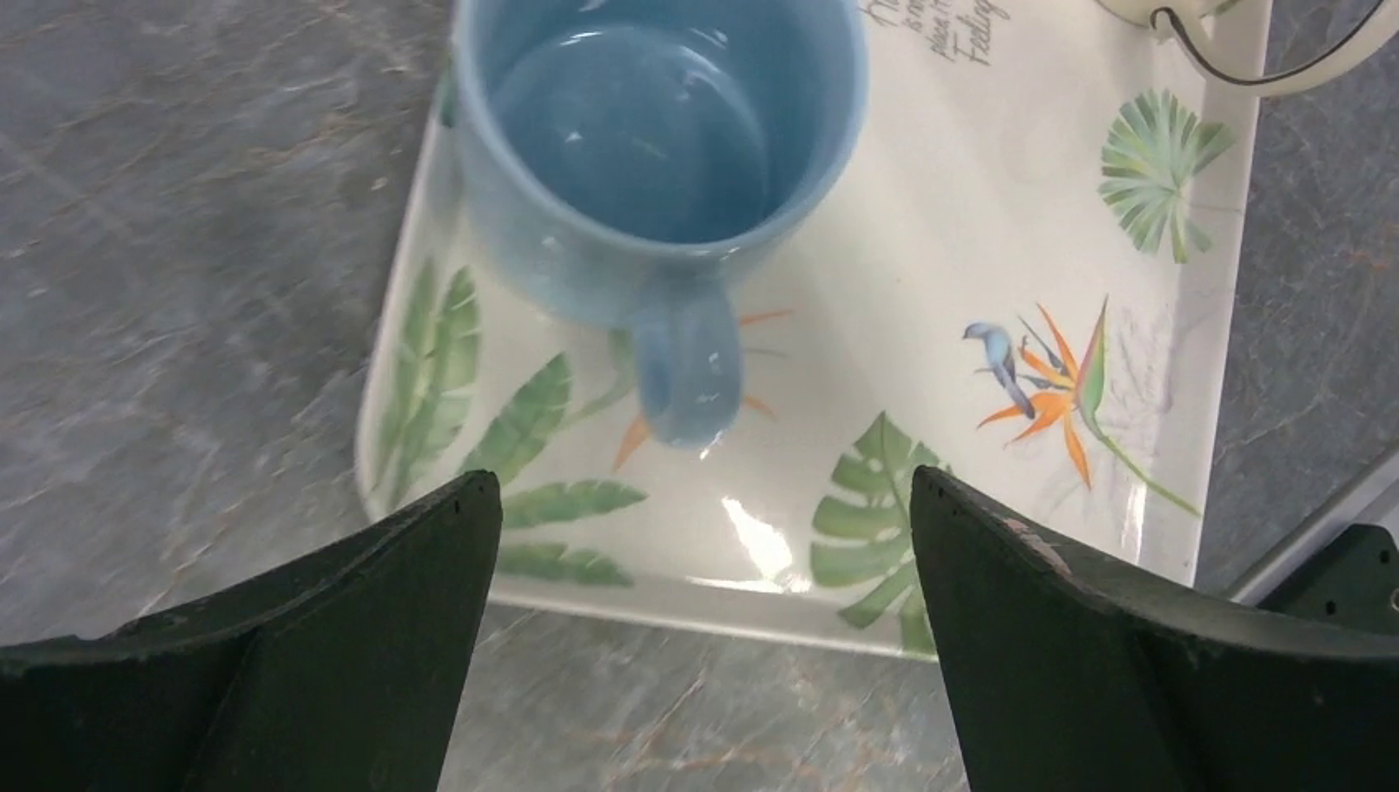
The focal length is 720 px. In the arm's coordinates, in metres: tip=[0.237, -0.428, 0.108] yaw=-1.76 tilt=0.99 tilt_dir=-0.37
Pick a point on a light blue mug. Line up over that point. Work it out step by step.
Light blue mug: pixel (662, 114)
Spot straight below the gripper: (631, 478)
Error right in the image ≈ 0.008 m
Error up in the image ≈ 0.120 m
Image right, in the arm's axes = (cos(yaw), sin(yaw)) = (cos(-1.76), sin(-1.76)) = (-0.188, -0.982)
Image up, in the arm's axes = (-sin(yaw), cos(yaw)) = (0.982, -0.188)
Move = error right * image right + error up * image up = 0.008 * (-0.188, -0.982) + 0.120 * (0.982, -0.188) = (0.116, -0.030) m
New position = tip + move = (0.237, -0.428) + (0.116, -0.030) = (0.353, -0.458) m
Length of the move = sqrt(0.116^2 + (-0.030)^2) = 0.120 m
Lined up before moving (within 0.02 m)? 0.120 >= 0.02, so no
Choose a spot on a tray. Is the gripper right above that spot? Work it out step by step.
Tray: pixel (1022, 231)
Spot straight below the gripper: (631, 478)
Error right in the image ≈ 0.150 m
Error up in the image ≈ 0.093 m
Image right, in the arm's axes = (cos(yaw), sin(yaw)) = (cos(-1.76), sin(-1.76)) = (-0.188, -0.982)
Image up, in the arm's axes = (-sin(yaw), cos(yaw)) = (0.982, -0.188)
Move = error right * image right + error up * image up = 0.150 * (-0.188, -0.982) + 0.093 * (0.982, -0.188) = (0.063, -0.165) m
New position = tip + move = (0.237, -0.428) + (0.063, -0.165) = (0.300, -0.593) m
Length of the move = sqrt(0.063^2 + (-0.165)^2) = 0.177 m
Lined up (within 0.02 m)? 0.177 >= 0.02, so no
